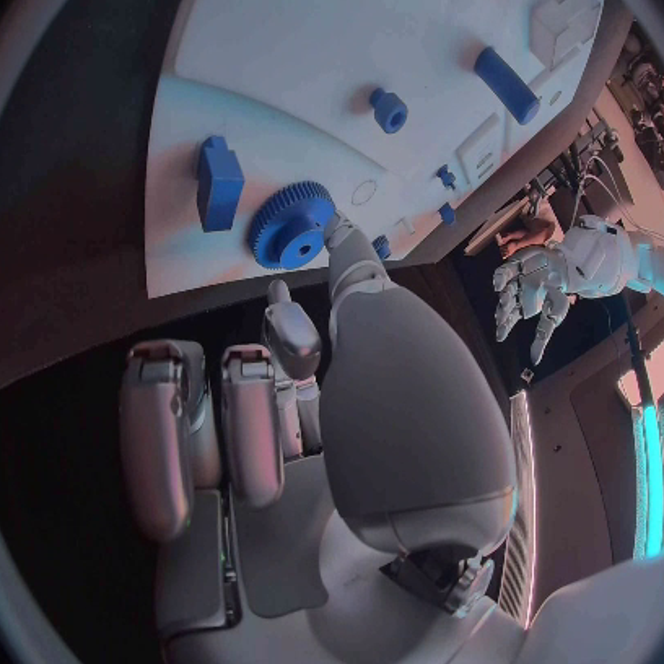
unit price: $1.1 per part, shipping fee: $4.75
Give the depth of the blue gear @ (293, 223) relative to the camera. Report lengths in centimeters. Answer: 12.5
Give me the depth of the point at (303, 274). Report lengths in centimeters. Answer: 23.3
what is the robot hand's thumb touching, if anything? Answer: it looks like it's touching the big blue gear.
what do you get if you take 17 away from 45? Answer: 45 minus 17 is 28.
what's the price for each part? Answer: each part costs $1.1.
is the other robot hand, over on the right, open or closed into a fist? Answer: open, fingers spread
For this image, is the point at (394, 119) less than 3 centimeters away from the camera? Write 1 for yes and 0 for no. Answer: 0
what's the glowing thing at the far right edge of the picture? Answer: a cyan light strip
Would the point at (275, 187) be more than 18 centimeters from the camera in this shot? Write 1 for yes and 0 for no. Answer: 0
